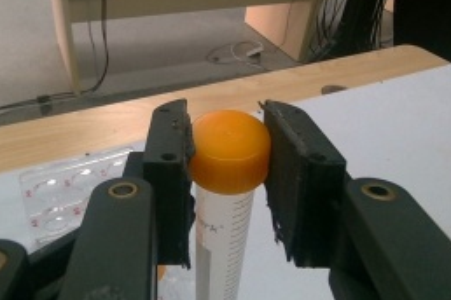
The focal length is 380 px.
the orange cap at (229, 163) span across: 0.017 meters
